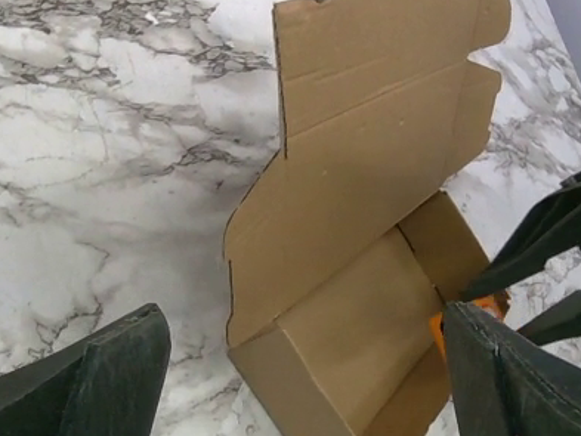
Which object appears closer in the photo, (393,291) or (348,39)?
(348,39)

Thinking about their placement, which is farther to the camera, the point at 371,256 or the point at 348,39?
the point at 371,256

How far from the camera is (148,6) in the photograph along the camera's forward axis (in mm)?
370

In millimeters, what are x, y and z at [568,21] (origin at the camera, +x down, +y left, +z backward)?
(-289, -409, -832)

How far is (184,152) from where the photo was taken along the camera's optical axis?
1.128 ft

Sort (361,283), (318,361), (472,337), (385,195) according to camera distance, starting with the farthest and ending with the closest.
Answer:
(361,283), (318,361), (385,195), (472,337)

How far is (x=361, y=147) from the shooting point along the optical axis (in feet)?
0.91

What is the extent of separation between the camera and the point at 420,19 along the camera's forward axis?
0.923 ft

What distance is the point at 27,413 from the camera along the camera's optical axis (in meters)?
0.08

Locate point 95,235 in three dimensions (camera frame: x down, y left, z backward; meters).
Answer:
(0.009, 0.096, -0.294)

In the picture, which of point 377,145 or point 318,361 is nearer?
point 377,145

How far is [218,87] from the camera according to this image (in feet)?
1.24

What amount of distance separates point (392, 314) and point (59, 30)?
265 mm

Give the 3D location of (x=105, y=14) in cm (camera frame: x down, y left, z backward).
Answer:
(-11.8, 10.6, -34.9)

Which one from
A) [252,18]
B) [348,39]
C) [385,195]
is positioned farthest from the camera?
[252,18]

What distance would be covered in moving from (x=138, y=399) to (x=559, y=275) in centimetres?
52.3

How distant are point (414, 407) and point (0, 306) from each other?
226 mm

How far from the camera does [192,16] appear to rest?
0.39 m

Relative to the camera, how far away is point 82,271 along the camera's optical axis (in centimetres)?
28.3

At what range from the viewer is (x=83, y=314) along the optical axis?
0.904ft

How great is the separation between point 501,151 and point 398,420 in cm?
33.9

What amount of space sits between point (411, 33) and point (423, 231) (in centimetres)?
17.0

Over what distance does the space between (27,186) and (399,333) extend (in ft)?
0.80
